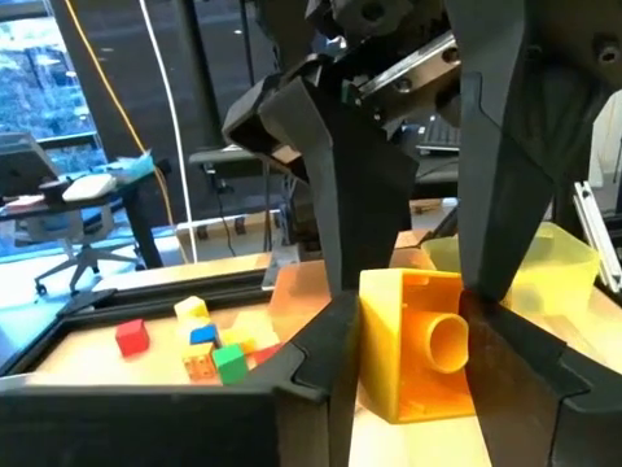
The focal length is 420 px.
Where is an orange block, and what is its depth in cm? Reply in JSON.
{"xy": [414, 336], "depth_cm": 9.1}
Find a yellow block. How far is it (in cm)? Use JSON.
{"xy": [192, 309], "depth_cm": 55.5}
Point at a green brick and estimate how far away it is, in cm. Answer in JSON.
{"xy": [230, 357], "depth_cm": 44.6}
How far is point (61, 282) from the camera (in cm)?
286.3
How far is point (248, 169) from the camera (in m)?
0.955
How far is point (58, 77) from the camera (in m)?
3.000
